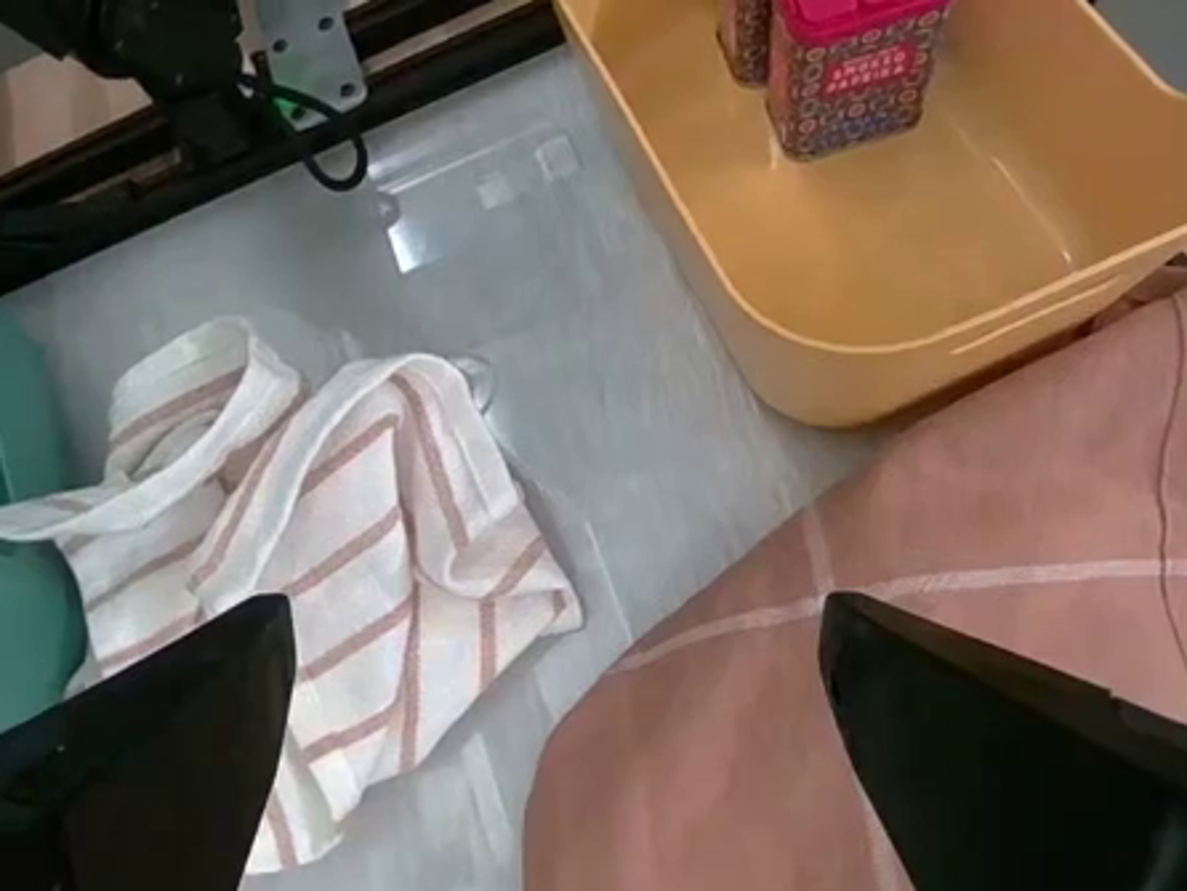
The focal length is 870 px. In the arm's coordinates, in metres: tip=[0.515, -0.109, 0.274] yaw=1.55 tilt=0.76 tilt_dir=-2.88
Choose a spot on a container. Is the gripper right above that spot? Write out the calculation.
Container: at (850, 43)
Going straight down, the gripper lands at: (676, 746)
Error right in the image ~ 0.095 m
Error up in the image ~ 0.273 m
Image right, in the arm's axes = (cos(yaw), sin(yaw)) = (cos(1.55), sin(1.55)) = (0.021, 1.000)
Image up, in the arm's axes = (-sin(yaw), cos(yaw)) = (-1.000, 0.021)
Move = error right * image right + error up * image up = 0.095 * (0.021, 1.000) + 0.273 * (-1.000, 0.021) = (-0.271, 0.101) m
Target = tip + move = (0.515, -0.109) + (-0.271, 0.101) = (0.244, -0.008) m
Length of the move = sqrt((-0.271)**2 + 0.101**2) = 0.289 m
Lined up (within 0.02 m)? 0.289 >= 0.02, so no
